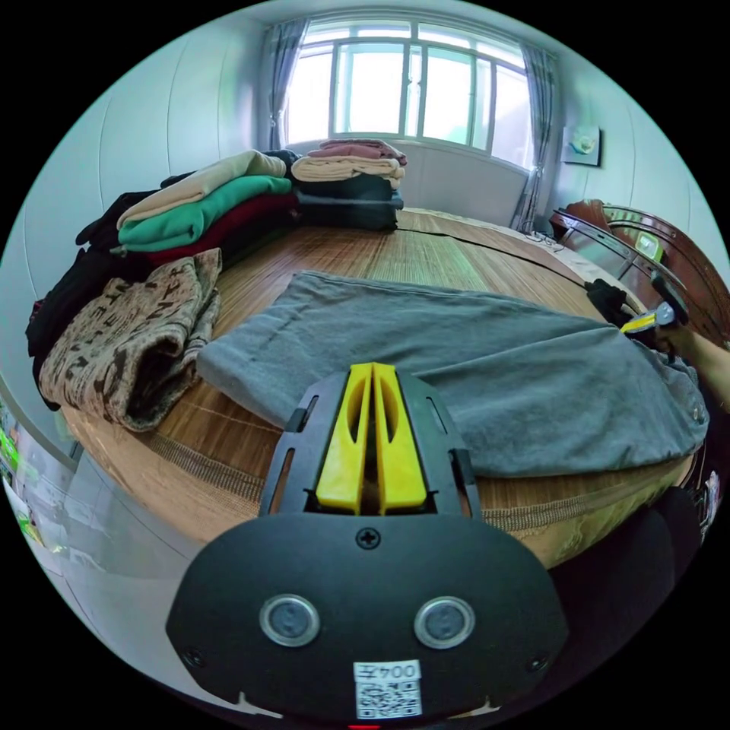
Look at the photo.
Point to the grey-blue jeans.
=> column 456, row 357
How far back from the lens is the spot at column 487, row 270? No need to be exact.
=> It's about 39 cm away.
